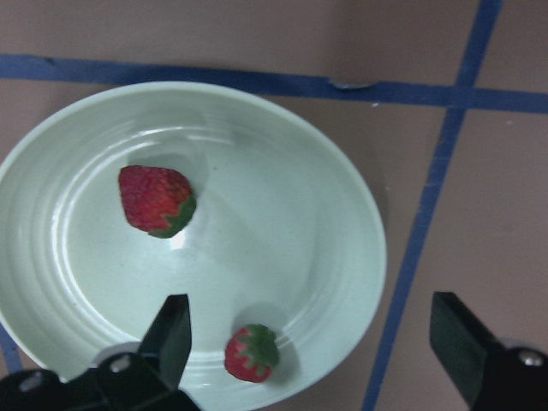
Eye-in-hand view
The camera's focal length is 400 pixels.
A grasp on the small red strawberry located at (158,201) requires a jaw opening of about 3.3 centimetres.
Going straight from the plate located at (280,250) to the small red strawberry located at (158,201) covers 7.1 centimetres.
